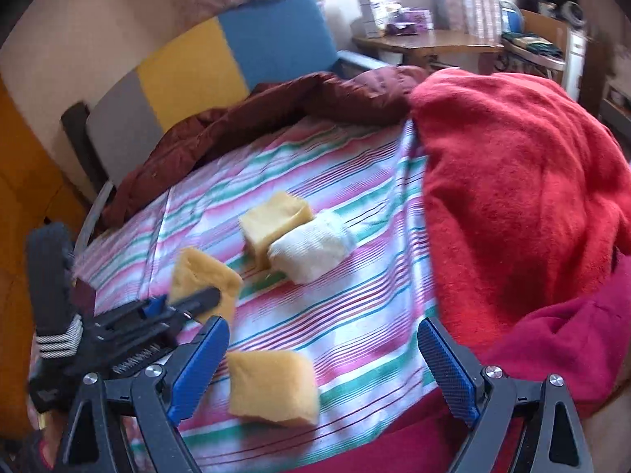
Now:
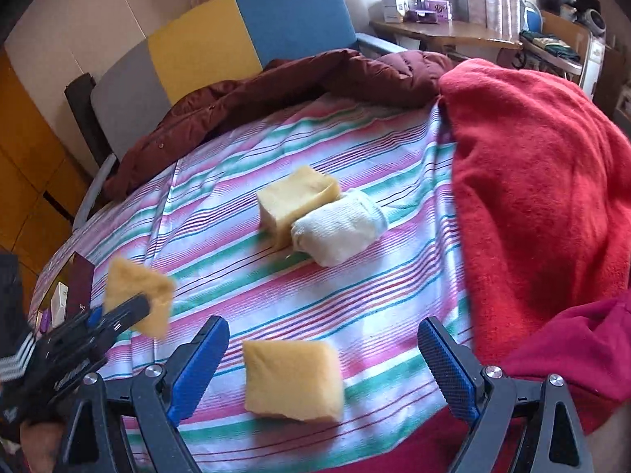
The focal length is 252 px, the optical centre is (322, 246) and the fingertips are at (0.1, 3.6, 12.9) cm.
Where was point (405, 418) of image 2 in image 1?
[377, 422]
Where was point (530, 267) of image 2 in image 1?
[498, 271]
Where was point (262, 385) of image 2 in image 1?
[244, 392]
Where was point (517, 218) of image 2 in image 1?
[485, 224]
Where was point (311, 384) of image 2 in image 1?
[285, 390]
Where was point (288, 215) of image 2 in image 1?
[266, 238]
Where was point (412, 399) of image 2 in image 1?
[383, 404]
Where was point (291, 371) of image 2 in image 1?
[268, 379]
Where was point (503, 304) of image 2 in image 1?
[471, 310]
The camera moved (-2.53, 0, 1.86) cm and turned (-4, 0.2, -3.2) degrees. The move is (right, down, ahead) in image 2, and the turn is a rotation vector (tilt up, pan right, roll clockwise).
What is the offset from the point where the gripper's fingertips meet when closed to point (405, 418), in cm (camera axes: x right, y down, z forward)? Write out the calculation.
In image 1: (377, 422)
Lens distortion: too large to triangulate
Depth ~ 14.0 cm
Right of the camera ~ 5.8 cm
Down from the camera ~ 12.2 cm
Offset = (right, down, depth) - fingertips = (5.8, 12.2, 14.0) - (0.1, 3.6, 12.9) = (5.7, 8.6, 1.1) cm
Between the fingers? no
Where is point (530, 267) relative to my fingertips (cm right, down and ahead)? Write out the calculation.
In image 1: (498, 271)
Lens distortion: too large to triangulate
Depth ~ 15.3 cm
Right of the camera ~ 16.9 cm
Down from the camera ~ 1.7 cm
Offset = (right, down, depth) - fingertips = (16.9, 1.7, 15.3) - (0.1, 3.6, 12.9) = (16.8, -1.9, 2.4) cm
Between the fingers? no
